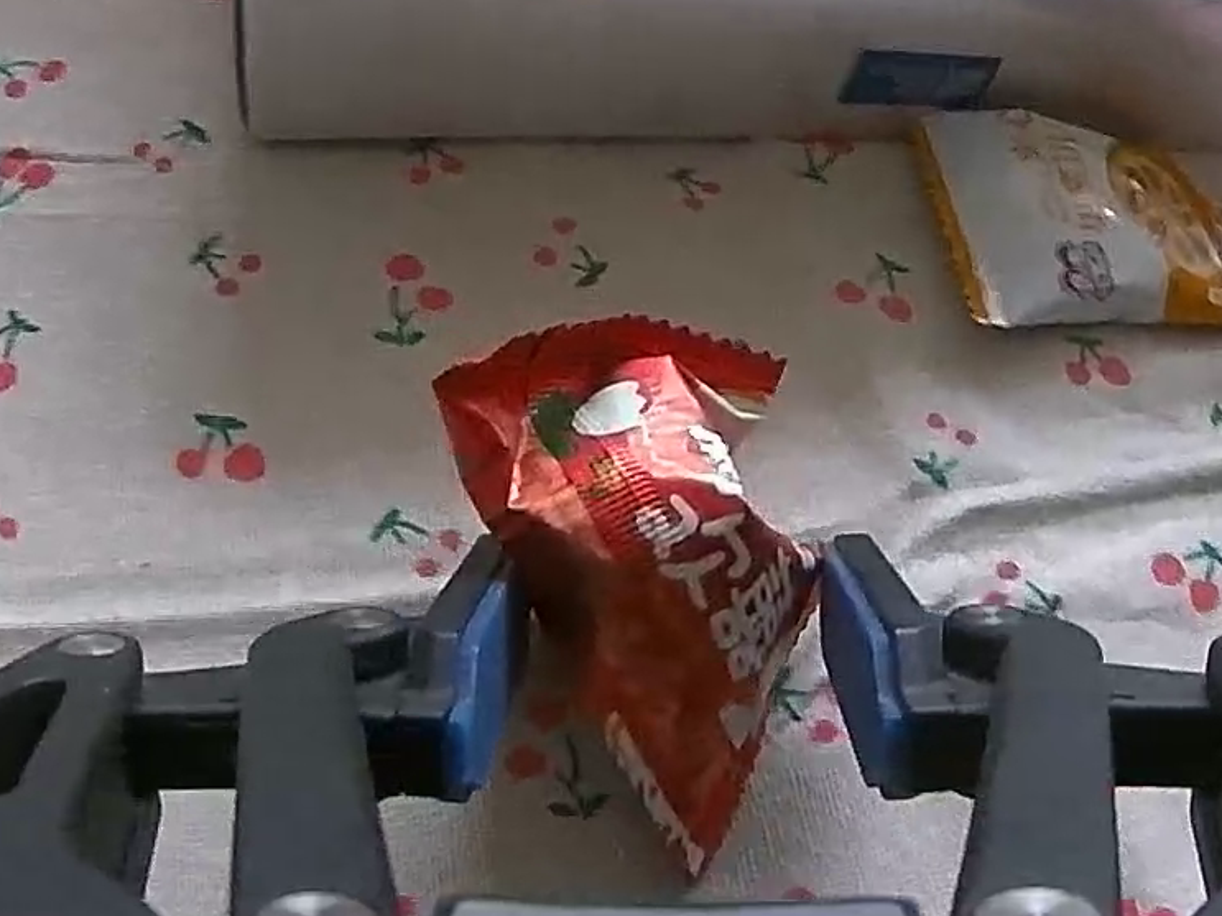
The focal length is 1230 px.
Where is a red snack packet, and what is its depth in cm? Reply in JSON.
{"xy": [643, 530], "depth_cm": 13.1}
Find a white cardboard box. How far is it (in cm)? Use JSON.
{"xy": [619, 53], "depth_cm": 21.0}
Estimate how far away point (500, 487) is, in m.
0.140
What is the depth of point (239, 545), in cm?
16.5
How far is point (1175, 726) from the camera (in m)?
0.089
